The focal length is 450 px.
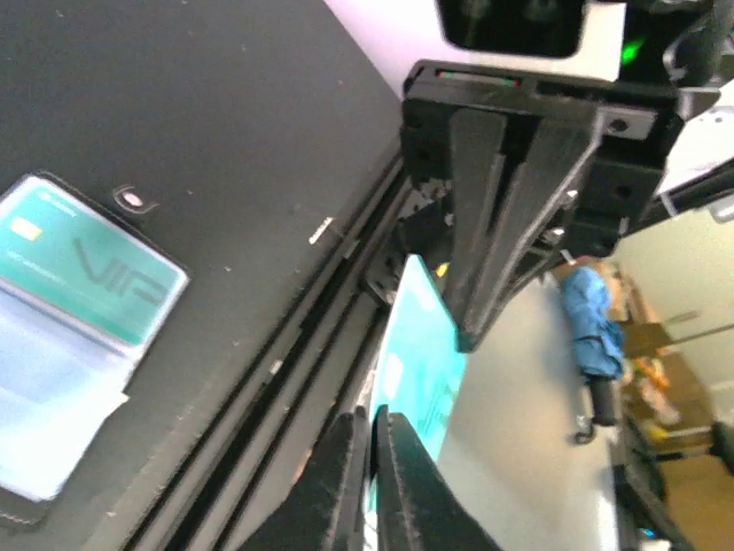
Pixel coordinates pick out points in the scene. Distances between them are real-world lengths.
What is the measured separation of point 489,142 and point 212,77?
0.309 m

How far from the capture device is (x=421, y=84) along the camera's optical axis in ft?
0.557

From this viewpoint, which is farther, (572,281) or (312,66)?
(572,281)

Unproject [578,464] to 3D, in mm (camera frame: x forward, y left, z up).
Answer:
(582, -275, -241)

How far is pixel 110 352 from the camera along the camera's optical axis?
22.8 centimetres

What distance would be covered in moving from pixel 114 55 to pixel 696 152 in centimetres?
47.8

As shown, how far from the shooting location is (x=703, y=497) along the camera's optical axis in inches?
126.27

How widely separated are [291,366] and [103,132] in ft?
0.644

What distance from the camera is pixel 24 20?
276 mm

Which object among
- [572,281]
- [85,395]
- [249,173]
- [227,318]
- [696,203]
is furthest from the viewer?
[572,281]

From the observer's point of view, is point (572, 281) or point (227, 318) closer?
point (227, 318)

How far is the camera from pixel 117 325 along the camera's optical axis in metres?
0.236

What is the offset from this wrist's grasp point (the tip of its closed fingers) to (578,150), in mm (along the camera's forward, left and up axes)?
(46, -66, 74)

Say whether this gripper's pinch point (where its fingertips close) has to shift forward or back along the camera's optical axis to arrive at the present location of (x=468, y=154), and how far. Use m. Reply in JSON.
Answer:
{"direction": "forward", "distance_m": 0.057}

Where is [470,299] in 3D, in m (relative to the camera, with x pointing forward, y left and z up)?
(0.141, -0.032, -0.006)

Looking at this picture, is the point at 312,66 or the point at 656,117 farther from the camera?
the point at 312,66

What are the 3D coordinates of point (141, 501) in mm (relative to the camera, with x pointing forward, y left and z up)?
(220, 112, -110)

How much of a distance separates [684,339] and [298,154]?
3.510 m

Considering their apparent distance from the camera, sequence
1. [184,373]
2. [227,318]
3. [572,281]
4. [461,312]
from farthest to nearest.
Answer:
[572,281], [227,318], [184,373], [461,312]

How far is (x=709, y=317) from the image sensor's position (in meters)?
2.917

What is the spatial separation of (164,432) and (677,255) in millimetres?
3233

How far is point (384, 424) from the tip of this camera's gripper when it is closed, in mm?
14

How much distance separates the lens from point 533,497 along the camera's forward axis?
0.474 metres

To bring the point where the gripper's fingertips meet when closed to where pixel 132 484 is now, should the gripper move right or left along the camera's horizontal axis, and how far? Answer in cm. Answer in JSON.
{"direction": "left", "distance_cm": 11.7}

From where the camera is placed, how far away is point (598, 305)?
2.479 ft

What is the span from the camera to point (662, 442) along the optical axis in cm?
342.9

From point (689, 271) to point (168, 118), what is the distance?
327.7 cm
